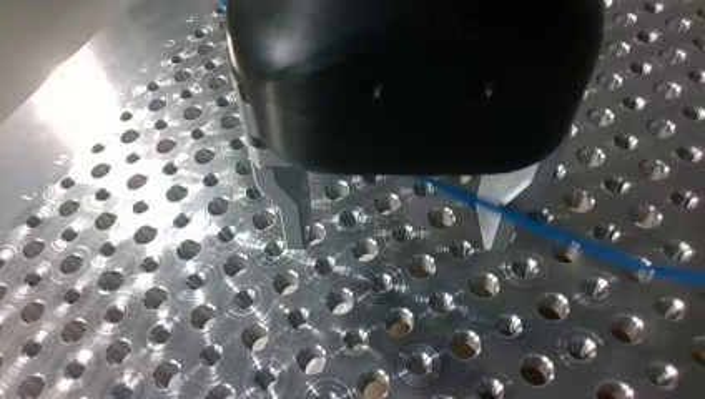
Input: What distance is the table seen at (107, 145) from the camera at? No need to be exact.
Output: 0.22 metres.
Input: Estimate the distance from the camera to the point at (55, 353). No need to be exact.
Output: 0.16 metres.
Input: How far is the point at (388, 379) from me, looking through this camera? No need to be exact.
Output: 0.14 metres.
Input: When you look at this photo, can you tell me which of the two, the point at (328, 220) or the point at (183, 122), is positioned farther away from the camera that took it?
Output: The point at (183, 122).
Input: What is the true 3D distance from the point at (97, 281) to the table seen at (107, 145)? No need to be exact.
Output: 0.07 metres.
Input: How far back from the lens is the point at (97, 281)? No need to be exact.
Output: 0.18 metres.
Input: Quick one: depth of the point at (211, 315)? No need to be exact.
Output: 0.16 metres.
